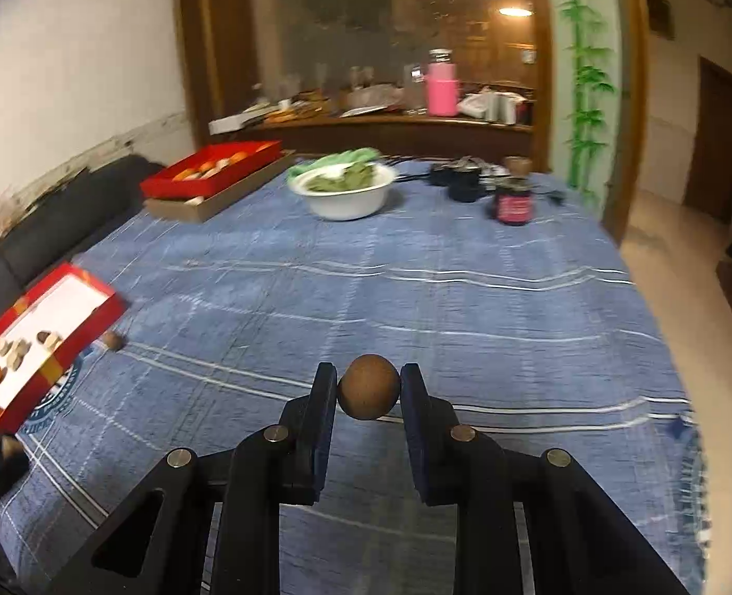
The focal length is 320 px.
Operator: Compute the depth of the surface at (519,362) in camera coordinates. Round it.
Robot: ~21 centimetres
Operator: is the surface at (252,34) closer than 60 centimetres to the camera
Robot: Nope
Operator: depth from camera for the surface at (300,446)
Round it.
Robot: ~7 centimetres
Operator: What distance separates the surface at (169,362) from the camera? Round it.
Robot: ~24 centimetres
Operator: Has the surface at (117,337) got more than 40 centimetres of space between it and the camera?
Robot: Nope
